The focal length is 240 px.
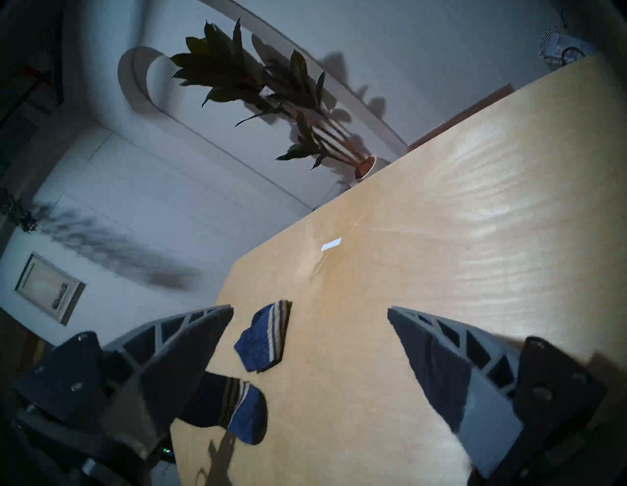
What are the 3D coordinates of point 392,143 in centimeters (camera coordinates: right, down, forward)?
(58.4, -70.0, 163.5)

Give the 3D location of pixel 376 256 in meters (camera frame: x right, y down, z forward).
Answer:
(0.071, 0.015, 0.253)

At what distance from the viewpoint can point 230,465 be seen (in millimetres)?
278

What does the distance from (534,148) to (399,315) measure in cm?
17.6

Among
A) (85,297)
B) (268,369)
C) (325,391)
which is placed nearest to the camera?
(325,391)

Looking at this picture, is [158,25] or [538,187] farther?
[158,25]

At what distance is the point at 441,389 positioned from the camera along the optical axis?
0.218 ft

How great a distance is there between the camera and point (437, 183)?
0.739 ft

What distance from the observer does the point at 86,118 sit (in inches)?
78.04

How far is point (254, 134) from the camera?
205.3 cm

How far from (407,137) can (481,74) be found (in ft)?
2.12

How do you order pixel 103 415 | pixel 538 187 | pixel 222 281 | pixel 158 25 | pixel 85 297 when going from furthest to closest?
pixel 222 281 > pixel 85 297 > pixel 158 25 > pixel 538 187 > pixel 103 415

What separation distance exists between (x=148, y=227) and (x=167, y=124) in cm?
100.3

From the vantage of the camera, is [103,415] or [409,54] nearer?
[103,415]

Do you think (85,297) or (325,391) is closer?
(325,391)

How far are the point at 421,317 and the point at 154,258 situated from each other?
8.279 ft

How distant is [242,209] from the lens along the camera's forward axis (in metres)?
2.77

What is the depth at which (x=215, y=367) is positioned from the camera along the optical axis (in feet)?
1.71

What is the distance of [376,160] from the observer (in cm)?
157.3

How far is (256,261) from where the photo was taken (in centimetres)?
64.2

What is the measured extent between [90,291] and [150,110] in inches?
67.76

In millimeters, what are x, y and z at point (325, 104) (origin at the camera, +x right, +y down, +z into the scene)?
(98, -883, 1474)

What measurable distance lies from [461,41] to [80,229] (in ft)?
10.24
